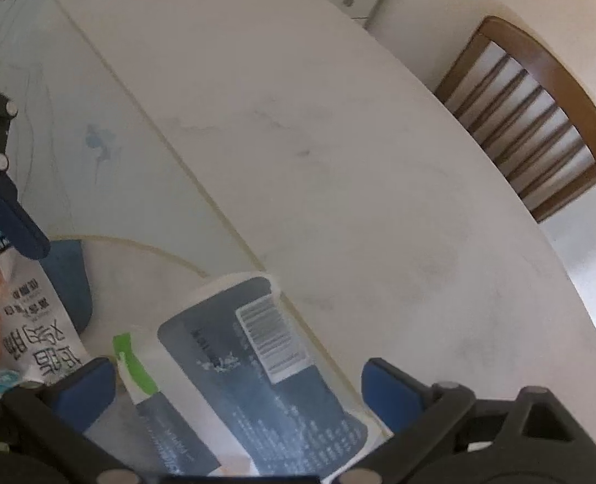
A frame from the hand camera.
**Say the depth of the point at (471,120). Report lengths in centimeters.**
98.7 cm.

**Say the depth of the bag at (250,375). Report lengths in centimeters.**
15.5 cm.

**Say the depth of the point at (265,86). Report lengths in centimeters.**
33.4 cm.

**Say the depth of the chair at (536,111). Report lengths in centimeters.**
85.6 cm.

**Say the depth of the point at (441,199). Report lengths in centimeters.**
34.4 cm.

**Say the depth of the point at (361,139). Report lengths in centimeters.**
34.3 cm.

